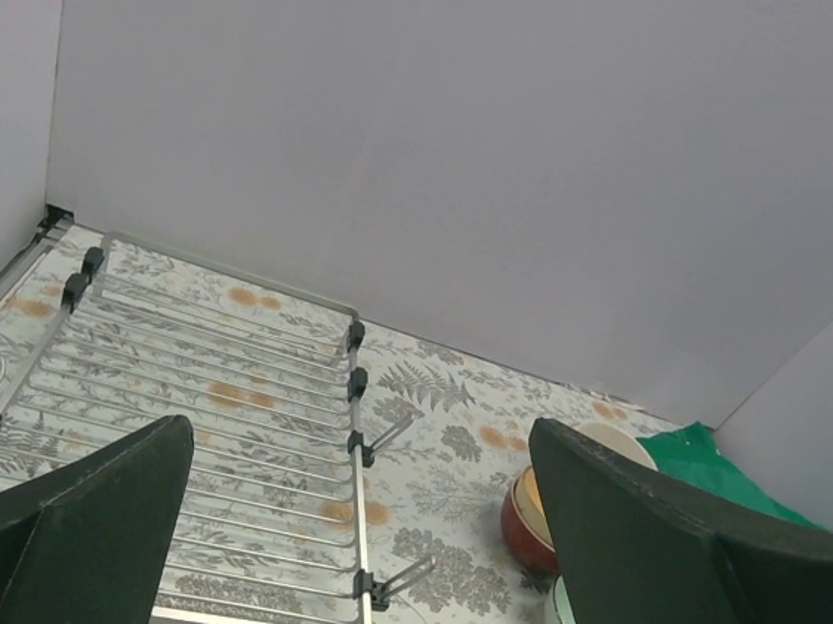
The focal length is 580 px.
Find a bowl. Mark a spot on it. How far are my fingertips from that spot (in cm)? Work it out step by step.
Where the fingertips would meet: at (360, 430), depth: about 14.9 cm
Bowl: at (533, 553), depth: about 57.6 cm
Forward = object depth - fingertip depth = 57.6 - 14.9 = 42.7 cm
Right of the fingertips: about 16.8 cm
Down from the fingertips: about 17.5 cm
Distance = sqrt(forward^2 + right^2 + down^2) = sqrt(42.7^2 + 16.8^2 + 17.5^2) = 49.1 cm
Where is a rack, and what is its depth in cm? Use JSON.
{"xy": [270, 595], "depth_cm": 47.8}
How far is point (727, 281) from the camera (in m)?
0.894
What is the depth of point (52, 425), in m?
0.518
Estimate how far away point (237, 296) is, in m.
0.786
